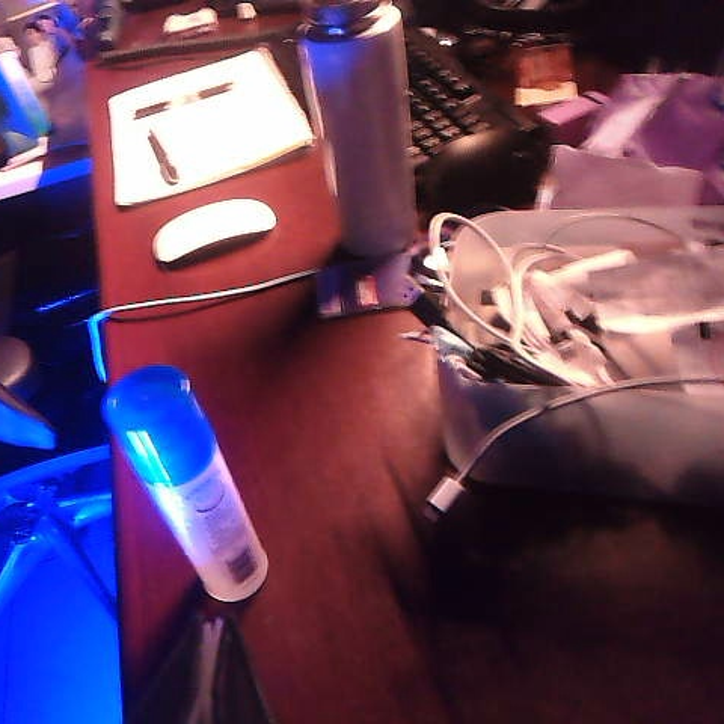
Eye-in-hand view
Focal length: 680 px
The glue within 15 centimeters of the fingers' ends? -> No.
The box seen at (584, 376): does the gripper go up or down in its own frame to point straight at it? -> Go down.
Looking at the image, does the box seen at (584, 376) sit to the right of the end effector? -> Yes.
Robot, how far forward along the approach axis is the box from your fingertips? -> About 23.1 centimeters along the axis.
